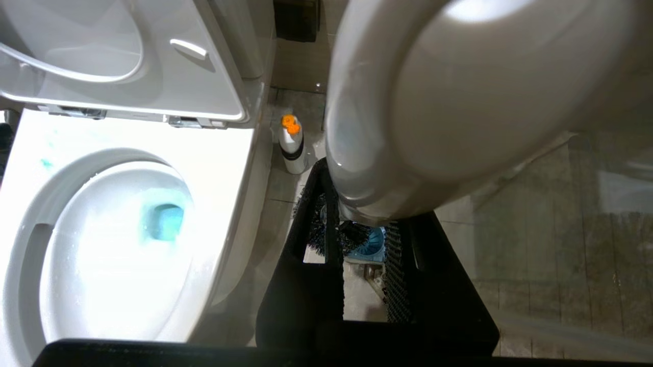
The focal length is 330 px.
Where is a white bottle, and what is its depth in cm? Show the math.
Pixel: (291, 133)
Edge pixels: (279, 146), (304, 142)
Span in the image = sqrt((304 - 279)**2 + (146 - 142)**2) = 25 px
True span ~ 6.0 cm
Distance = focal length * true span / span in the image = 330 * 6.0 / 25 = 79.2 cm
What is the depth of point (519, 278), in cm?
90.0
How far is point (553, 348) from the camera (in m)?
0.853
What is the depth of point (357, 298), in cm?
89.4
